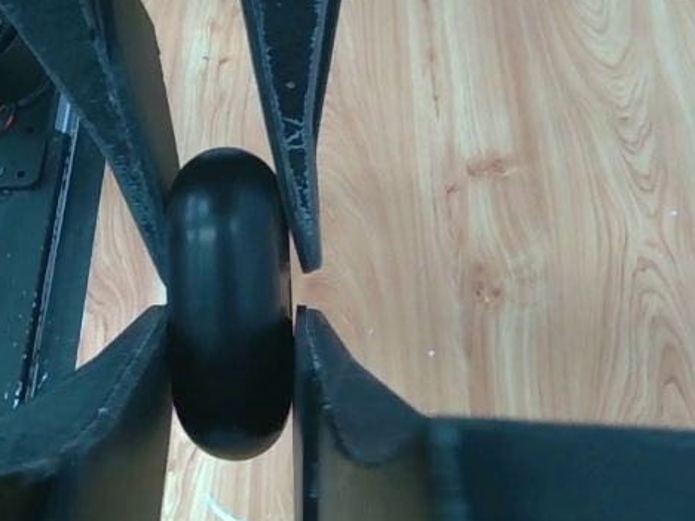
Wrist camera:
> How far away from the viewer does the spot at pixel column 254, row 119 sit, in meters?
0.482m or so.
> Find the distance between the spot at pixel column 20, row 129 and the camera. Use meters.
About 0.472m.
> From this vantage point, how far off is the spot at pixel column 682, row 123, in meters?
I'd say 0.471m.
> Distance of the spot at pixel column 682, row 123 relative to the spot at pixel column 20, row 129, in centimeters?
It's about 48.6cm.
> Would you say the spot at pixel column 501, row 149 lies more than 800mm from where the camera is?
No
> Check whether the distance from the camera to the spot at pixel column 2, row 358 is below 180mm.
No
